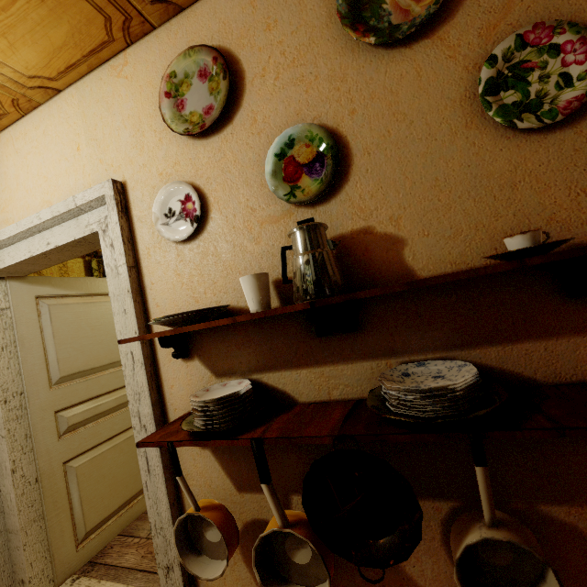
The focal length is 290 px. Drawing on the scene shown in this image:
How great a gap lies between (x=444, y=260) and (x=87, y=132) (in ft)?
6.00

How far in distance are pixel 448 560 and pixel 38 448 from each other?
2452 millimetres

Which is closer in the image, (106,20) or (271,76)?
(271,76)

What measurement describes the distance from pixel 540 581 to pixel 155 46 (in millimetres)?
2372

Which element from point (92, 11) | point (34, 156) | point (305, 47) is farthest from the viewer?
point (34, 156)

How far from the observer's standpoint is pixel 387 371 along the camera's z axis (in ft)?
3.22

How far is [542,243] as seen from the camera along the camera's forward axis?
77cm

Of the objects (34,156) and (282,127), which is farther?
(34,156)

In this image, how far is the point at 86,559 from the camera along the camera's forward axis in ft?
6.89

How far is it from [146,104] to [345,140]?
100cm

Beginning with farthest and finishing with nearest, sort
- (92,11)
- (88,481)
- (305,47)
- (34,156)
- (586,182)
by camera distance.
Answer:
(88,481) > (34,156) > (92,11) > (305,47) > (586,182)

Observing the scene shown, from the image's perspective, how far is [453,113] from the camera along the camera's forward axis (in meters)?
0.96

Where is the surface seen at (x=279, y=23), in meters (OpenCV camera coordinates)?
(-0.06, -1.06, 1.16)

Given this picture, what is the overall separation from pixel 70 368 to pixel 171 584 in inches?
63.9

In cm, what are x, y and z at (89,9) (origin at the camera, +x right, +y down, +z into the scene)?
(-86, -119, 123)

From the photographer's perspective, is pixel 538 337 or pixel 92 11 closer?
pixel 538 337

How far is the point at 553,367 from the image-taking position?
891 mm

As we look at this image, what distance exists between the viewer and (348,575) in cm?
113

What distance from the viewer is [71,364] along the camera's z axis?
2262 mm

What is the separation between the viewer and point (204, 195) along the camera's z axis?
1.30 m

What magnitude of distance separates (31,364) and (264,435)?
203 centimetres

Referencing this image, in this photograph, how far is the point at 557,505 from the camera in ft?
2.95

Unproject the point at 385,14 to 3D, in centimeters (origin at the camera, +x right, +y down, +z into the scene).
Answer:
(32, -96, 101)
